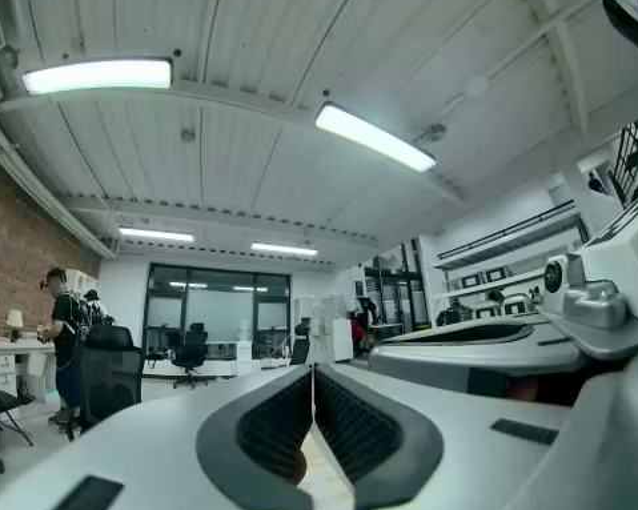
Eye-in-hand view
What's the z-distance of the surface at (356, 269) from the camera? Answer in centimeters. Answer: 618 centimeters
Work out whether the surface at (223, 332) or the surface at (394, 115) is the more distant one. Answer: The surface at (223, 332)
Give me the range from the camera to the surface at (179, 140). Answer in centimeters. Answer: 166 centimeters
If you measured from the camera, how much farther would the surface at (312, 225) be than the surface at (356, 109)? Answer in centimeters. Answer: 206 centimeters
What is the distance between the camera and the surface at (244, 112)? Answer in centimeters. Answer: 127 centimeters
